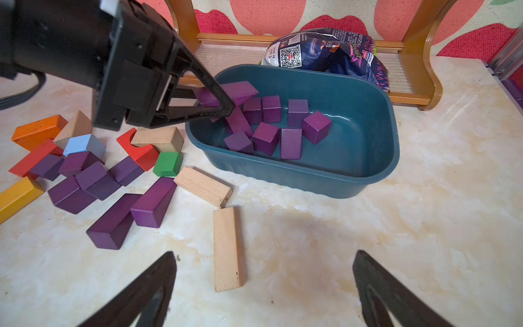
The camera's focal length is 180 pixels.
Before I do anything, I need to know how wide the green block is.
3.4 cm
Compare the depth of the purple brick at (108, 232) and the green block; which is closer to the camera?
the purple brick
Distance, the green block at (167, 165) to the purple brick at (108, 232)?
9.4 cm
